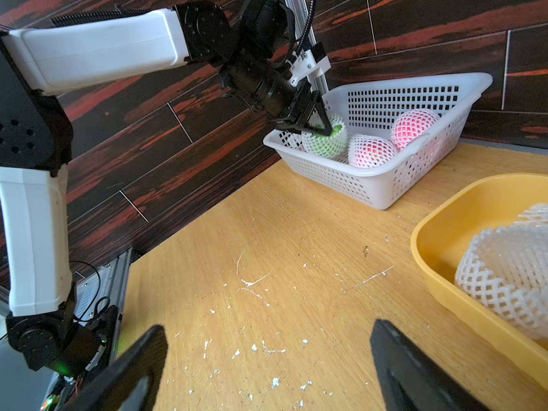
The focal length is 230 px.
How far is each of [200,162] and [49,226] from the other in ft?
1.413

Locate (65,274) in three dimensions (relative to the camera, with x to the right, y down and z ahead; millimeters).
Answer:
(-303, 93, 322)

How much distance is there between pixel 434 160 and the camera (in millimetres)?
383

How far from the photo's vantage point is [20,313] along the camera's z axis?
0.297m

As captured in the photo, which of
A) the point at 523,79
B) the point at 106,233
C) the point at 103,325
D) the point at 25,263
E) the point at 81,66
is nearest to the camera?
the point at 81,66

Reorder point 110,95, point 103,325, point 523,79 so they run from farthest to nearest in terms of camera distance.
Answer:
point 110,95, point 103,325, point 523,79

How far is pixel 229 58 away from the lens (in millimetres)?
310

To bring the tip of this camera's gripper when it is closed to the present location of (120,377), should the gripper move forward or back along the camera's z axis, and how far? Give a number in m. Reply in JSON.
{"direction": "back", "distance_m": 0.025}

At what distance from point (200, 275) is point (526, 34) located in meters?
0.611

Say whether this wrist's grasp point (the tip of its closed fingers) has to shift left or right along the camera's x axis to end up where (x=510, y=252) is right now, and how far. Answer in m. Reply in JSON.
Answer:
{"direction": "right", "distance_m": 0.190}

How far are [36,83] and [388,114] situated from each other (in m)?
0.590

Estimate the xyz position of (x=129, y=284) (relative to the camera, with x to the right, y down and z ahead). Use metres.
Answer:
(-0.351, 0.178, 0.545)

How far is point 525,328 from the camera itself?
7.22 inches

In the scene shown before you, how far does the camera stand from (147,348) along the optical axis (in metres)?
0.085

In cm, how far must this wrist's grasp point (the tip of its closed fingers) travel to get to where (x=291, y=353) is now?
22.3

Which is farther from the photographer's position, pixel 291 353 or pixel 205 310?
pixel 205 310

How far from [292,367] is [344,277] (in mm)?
127

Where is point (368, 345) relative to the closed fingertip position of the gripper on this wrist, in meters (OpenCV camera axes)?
(0.106, 0.094, 0.162)

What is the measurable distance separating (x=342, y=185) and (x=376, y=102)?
24.9 centimetres

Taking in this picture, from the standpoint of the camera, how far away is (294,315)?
1.044 ft

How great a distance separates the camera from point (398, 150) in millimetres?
395

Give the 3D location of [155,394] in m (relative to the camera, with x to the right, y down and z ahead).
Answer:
(-0.048, 0.071, 0.091)

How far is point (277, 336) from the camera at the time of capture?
1.001ft

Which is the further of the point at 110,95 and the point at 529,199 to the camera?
the point at 110,95

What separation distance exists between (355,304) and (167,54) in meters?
0.378

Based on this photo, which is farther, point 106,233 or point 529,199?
point 106,233

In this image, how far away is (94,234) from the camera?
2.049ft
